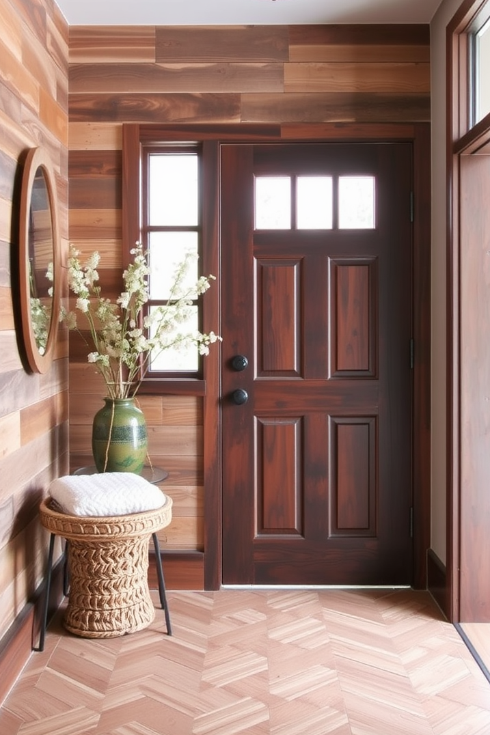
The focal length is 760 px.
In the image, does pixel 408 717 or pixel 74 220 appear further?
pixel 74 220

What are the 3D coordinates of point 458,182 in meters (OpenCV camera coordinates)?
(0.87, -0.75, 3.07)

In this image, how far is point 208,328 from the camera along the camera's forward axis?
349cm

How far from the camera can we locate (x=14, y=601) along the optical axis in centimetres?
266

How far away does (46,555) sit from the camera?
10.2ft

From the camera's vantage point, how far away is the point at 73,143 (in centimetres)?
351

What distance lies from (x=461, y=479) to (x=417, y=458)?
43 cm

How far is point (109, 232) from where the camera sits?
11.6 ft

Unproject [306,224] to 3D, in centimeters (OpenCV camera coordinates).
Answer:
(28, -66, 350)

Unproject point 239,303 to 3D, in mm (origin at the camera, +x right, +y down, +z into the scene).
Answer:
(-25, -295, 3493)

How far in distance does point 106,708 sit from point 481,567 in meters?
1.57

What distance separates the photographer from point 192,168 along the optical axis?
11.7 feet

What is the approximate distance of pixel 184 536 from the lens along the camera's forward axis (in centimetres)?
354

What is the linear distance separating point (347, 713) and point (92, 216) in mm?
2362

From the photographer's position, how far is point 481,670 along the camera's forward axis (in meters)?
2.67

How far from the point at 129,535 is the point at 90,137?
1.86 m

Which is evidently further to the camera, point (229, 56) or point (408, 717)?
point (229, 56)

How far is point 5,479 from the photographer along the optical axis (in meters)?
2.56

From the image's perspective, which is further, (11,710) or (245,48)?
(245,48)

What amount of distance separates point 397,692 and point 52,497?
1.42m

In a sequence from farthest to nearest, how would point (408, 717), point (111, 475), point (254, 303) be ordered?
point (254, 303) > point (111, 475) > point (408, 717)

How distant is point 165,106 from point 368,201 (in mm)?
1033

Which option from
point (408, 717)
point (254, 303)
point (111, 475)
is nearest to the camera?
point (408, 717)
